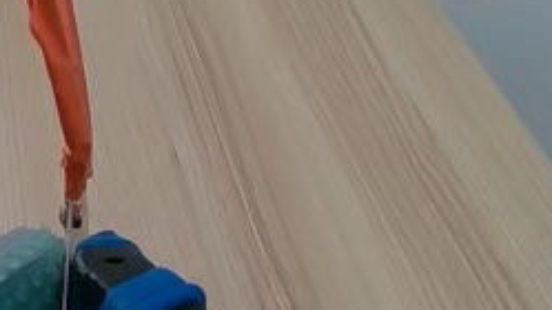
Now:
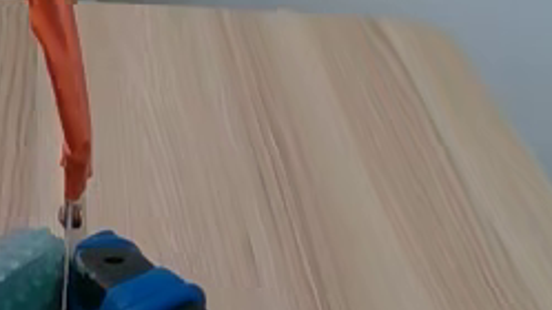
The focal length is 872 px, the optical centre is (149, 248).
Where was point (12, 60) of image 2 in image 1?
out of view
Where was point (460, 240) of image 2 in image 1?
[382, 122]
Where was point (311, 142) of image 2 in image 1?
[232, 42]
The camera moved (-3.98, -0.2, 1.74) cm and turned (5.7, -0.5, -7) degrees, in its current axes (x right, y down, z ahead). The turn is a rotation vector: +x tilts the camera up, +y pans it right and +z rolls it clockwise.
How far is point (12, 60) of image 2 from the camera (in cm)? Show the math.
Match in image 1: out of view, so can't triangulate
Estimated depth ~ 71.2 cm
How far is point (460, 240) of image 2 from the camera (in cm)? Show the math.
Match in image 1: (382, 122)
Lens distortion: small
Without the rotation = (382, 122) rotated by (-5.7, 0.5, 7) degrees = (397, 239)
Parallax in x = 397 - 460 = -63 px
Pixels from centre = 397 - 149 = 248 px
Depth = (focal length * move right - pixels from centre * move ahead) / parallax = (872 * (-3.98) - 248 * 1.74) / (-63) = (-3470.56 - 431.52) / (-63) = -3902.08 / (-63) = 61.9 cm
